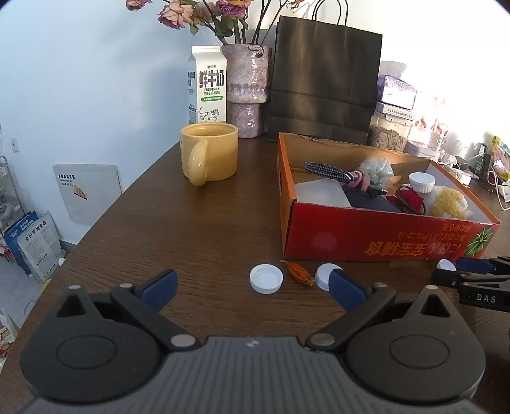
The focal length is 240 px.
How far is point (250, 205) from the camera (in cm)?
32.6
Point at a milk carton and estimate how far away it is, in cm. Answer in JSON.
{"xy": [207, 63], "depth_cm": 43.5}
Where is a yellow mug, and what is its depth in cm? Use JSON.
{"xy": [207, 144], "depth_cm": 33.4}
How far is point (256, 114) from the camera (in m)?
0.562
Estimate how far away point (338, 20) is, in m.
0.461
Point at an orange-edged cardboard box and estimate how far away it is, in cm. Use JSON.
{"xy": [316, 231], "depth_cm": 21.7}
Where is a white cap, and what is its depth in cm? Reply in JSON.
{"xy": [266, 278], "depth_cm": 21.0}
